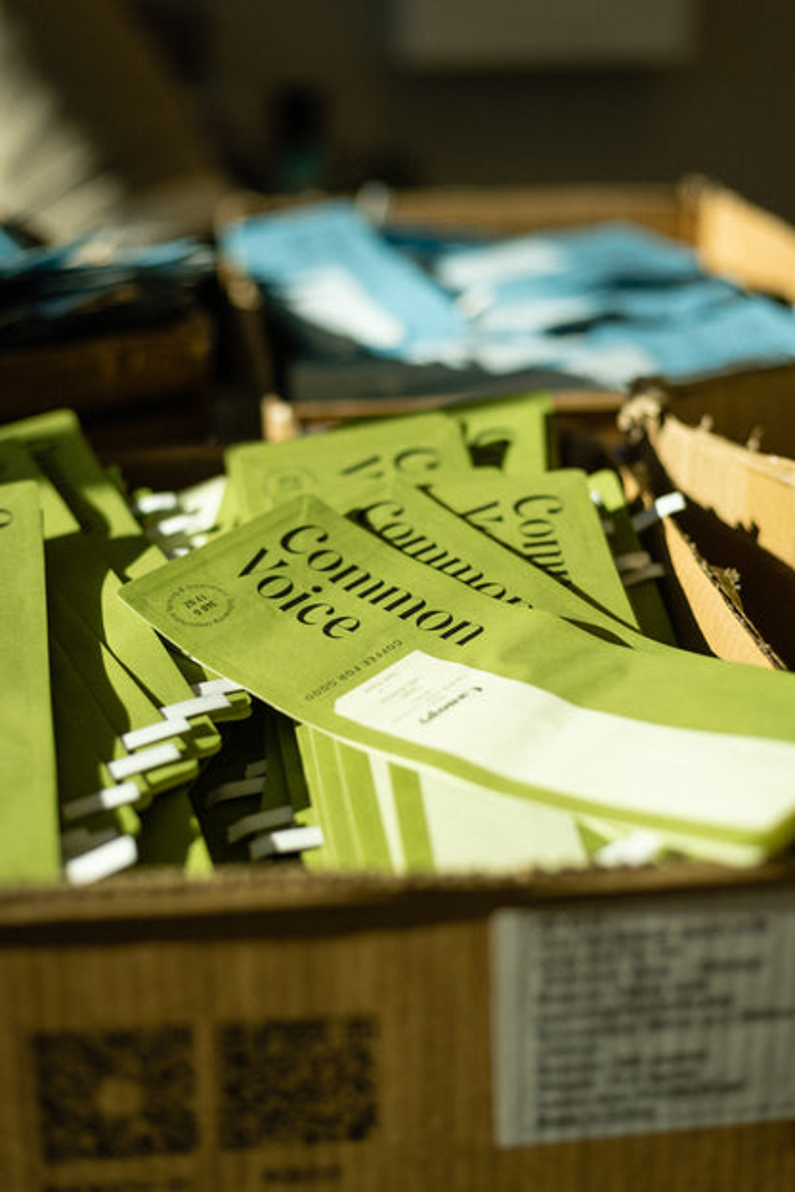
<question>Farther one, the white plastic clip at (100, 801) or the spot at pixel (285, 535)?</question>
<answer>spot at pixel (285, 535)</answer>
<question>Which of the spot at pixel (730, 411) and the spot at pixel (316, 724) is the camera farther from?</question>
<answer>spot at pixel (730, 411)</answer>
<question>Tell me the distance from the camera to the spot at pixel (169, 728). In cm, please. Digits only.</question>
<answer>75.2</answer>
